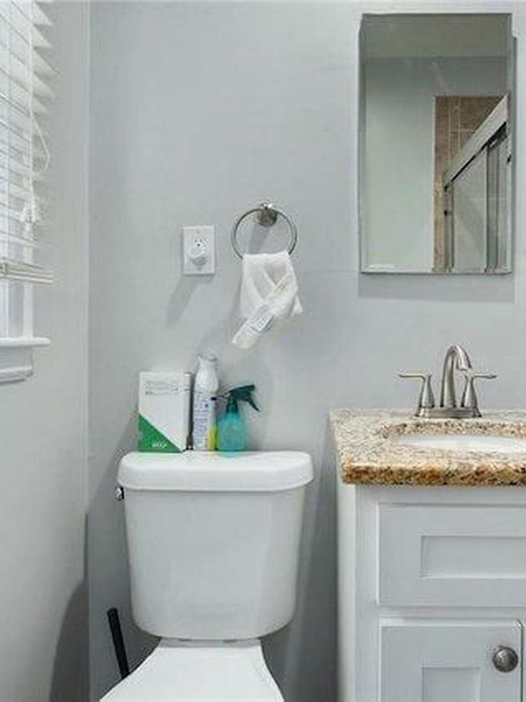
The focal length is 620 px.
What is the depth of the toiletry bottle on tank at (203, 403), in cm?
144.9
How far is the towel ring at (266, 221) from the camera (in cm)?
149.2
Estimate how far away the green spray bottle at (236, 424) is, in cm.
144.1
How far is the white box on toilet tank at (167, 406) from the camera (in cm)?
144.1
